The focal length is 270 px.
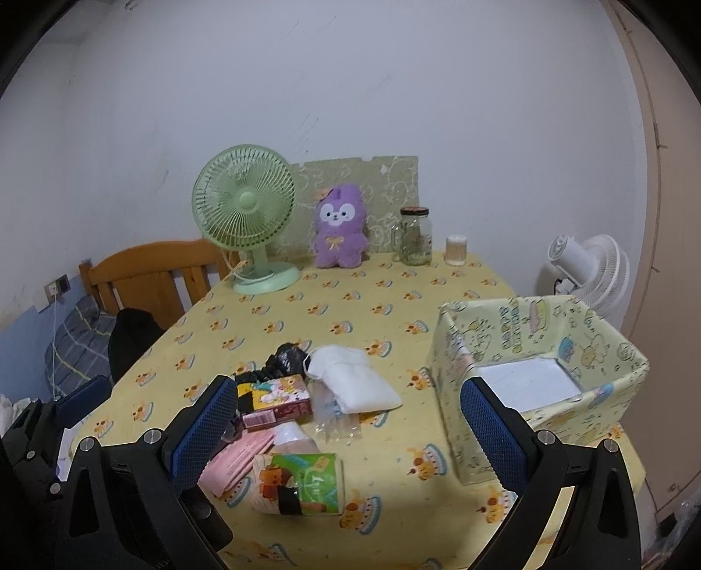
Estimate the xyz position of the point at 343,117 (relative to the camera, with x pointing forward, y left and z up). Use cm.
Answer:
(60.3, 1.4, 49.5)

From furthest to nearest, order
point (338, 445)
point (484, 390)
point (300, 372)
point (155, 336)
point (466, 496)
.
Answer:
point (155, 336) > point (300, 372) > point (338, 445) > point (466, 496) > point (484, 390)

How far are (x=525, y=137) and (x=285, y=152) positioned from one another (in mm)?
711

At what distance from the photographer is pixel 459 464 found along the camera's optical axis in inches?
7.10

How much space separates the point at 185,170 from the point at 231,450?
2.733 feet

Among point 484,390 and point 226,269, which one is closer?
point 484,390

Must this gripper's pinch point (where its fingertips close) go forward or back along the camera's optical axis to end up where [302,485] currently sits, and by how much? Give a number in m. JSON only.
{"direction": "forward", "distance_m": 0.040}

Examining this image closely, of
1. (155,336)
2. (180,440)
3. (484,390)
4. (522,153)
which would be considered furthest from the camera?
(155,336)

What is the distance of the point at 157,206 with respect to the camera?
0.725 meters

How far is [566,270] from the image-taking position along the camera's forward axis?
1.880 feet

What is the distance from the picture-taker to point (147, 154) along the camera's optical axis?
25.18 inches

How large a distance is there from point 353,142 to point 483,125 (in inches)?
14.86

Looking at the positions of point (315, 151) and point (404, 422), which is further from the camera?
point (315, 151)

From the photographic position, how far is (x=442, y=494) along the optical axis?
0.565 ft

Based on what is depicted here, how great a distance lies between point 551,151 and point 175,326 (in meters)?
1.114

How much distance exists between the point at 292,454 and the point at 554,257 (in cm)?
77.6

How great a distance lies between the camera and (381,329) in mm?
413

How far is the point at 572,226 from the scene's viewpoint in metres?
0.655

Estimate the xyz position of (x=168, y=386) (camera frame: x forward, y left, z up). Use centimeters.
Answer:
(31.2, 25.9, -12.2)

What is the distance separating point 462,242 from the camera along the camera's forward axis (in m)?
0.614

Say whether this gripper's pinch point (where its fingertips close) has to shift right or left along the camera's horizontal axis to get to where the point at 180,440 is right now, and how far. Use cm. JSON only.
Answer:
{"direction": "left", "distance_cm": 5.3}

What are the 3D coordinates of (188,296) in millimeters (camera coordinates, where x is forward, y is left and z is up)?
(860, 581, 19)

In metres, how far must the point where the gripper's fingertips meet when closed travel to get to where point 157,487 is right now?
0.100

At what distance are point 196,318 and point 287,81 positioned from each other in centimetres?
66.7

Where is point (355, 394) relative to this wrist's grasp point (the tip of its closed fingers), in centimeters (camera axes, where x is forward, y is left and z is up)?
(11.3, -0.6, -5.0)

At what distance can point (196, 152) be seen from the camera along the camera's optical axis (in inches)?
25.54

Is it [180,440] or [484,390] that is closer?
[180,440]
